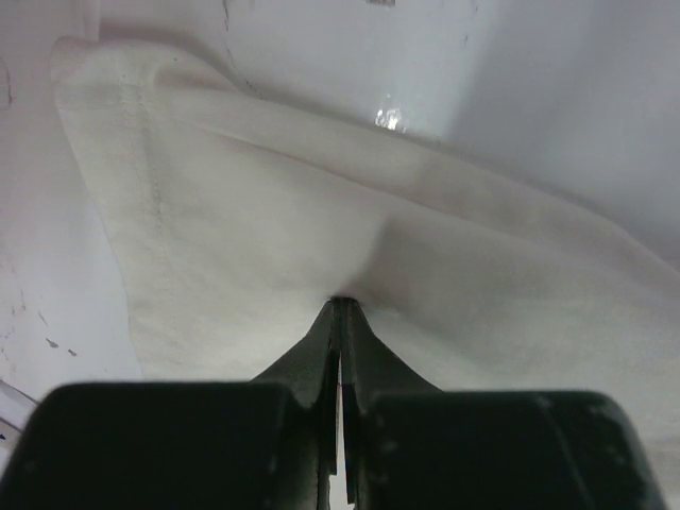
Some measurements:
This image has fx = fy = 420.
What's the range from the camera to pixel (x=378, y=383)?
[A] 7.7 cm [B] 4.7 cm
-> A
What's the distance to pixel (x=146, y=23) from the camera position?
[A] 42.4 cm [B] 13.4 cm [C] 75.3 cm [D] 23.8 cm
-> B
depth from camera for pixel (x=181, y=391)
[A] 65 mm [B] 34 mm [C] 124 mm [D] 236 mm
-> B
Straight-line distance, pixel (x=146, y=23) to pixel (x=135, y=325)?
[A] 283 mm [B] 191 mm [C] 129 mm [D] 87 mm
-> C
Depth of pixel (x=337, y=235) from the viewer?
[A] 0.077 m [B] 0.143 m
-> B
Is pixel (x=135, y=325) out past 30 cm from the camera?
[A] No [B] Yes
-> A
